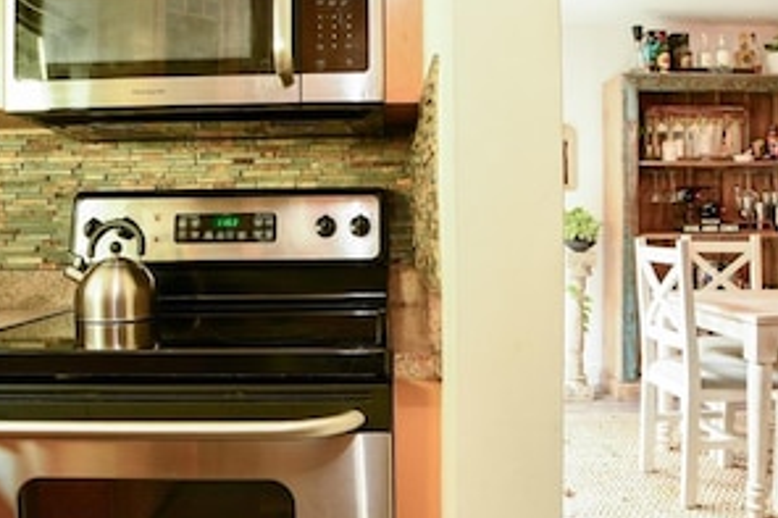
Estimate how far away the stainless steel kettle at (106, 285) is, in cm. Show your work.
Edges: (111, 219), (116, 352)
Real size ≈ 23.9 cm
Size in the image = √((116 - 111)² + (352 - 219)²) = 133 px
Focal length ≈ 730 px
Distance from the camera = focal length · real size / size in the image = 730 · 23.9 / 133 = 131.2 cm
